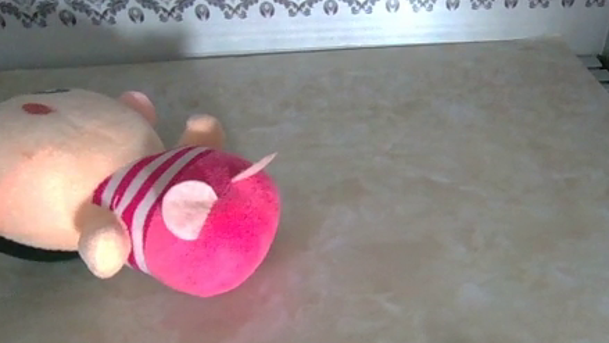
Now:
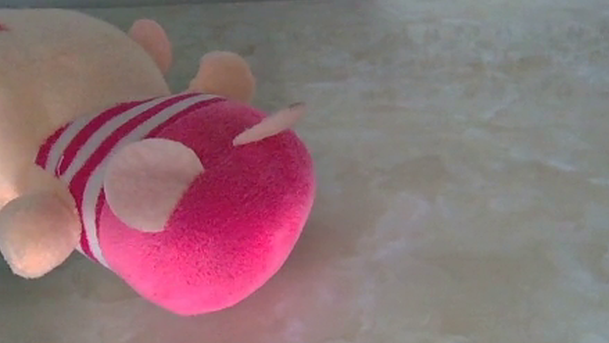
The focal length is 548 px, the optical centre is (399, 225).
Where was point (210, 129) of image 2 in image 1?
[214, 172]
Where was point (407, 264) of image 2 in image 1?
[345, 252]
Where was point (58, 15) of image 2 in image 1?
[83, 97]
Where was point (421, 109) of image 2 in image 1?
[339, 144]
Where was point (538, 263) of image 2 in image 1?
[431, 244]
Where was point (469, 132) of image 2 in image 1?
[376, 160]
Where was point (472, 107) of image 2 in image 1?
[376, 141]
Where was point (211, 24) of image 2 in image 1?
[155, 81]
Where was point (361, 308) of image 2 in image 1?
[319, 283]
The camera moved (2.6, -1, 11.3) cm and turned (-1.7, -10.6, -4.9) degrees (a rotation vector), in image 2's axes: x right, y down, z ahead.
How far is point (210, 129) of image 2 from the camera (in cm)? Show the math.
Same point in image 1: (214, 172)
Lens distortion: small
Corrected for the turn = (214, 172) rotated by (1.7, 10.6, 4.9) degrees = (326, 147)
Parallax in x = 326 − 210 = 116 px
Pixels from centre = 326 − 399 = -73 px
Depth = (focal length × move right − pixels from centre × move ahead) / parallax = (548 × 2.6 − (-73) × 11.3) / 116 = (1424.8 − (-824.9)) / 116 = 2249.7 / 116 = 19.4 cm
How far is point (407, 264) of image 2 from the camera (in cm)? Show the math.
Same point in image 1: (345, 252)
Lens distortion: small
Corrected for the turn = (345, 252) rotated by (1.7, 10.6, 4.9) degrees = (445, 235)
Parallax in x = 445 − 407 = 38 px
Pixels from centre = 445 − 399 = 46 px
Depth = (focal length × move right − pixels from centre × move ahead) / parallax = (548 × 2.6 − 46 × 11.3) / 38 = (1424.8 − 519.8) / 38 = 905 / 38 = 23.8 cm
